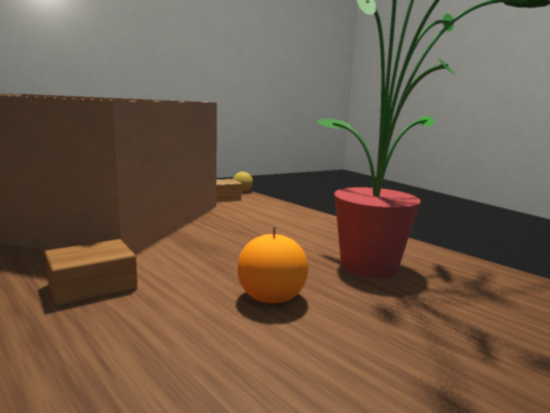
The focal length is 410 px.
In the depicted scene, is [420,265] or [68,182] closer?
[68,182]

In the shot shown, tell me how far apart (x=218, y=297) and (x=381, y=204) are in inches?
7.18

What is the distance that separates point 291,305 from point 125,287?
6.06 inches

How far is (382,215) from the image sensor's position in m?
0.40

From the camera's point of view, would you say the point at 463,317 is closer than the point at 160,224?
Yes

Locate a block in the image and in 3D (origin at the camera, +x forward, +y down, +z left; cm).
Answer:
[90,271], at (35.3, 5.6, 16.0)

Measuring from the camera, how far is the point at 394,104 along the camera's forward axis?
0.41m

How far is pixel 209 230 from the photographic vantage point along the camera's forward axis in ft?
1.84

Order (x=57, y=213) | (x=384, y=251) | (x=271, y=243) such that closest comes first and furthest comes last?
1. (x=271, y=243)
2. (x=384, y=251)
3. (x=57, y=213)

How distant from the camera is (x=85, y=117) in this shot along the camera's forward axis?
16.16 inches

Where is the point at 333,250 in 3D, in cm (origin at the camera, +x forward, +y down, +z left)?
(50.1, 5.5, -7.2)

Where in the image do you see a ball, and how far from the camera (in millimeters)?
(244, 180), 774 millimeters

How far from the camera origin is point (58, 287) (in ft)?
1.12

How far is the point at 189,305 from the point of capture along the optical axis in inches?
14.01

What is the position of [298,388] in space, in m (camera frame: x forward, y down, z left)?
(0.258, 0.116, -0.015)

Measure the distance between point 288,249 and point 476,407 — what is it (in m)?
0.17

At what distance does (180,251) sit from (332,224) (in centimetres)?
23.7

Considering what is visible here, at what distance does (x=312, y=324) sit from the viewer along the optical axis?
332mm

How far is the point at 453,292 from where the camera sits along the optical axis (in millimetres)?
400
